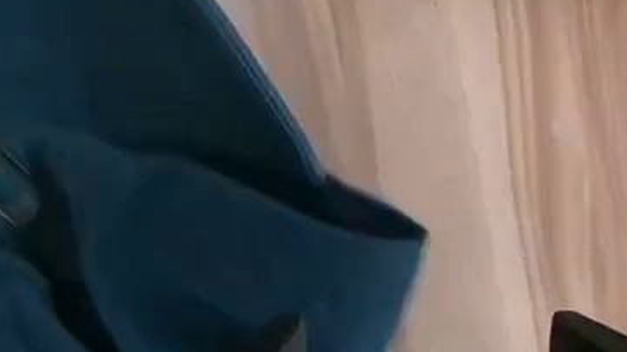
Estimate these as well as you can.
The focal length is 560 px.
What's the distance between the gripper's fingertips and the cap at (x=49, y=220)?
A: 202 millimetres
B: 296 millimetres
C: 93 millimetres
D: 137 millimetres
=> D: 137 millimetres
